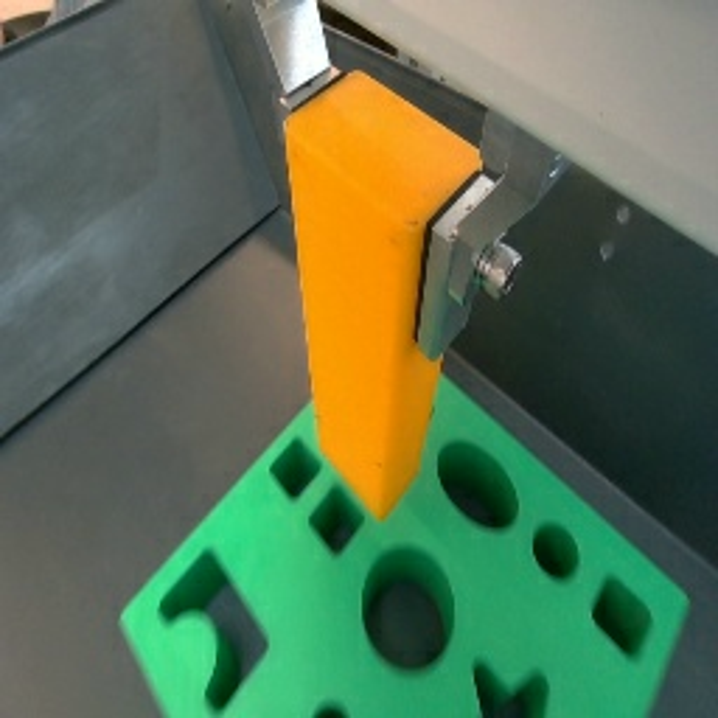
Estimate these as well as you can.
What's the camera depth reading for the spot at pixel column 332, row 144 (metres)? 0.122
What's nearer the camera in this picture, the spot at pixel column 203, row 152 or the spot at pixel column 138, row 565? spot at pixel column 138, row 565
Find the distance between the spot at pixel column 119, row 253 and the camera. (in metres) 0.417
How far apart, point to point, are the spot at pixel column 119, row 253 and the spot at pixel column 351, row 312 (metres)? 0.356
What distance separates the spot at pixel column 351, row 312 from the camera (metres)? 0.147
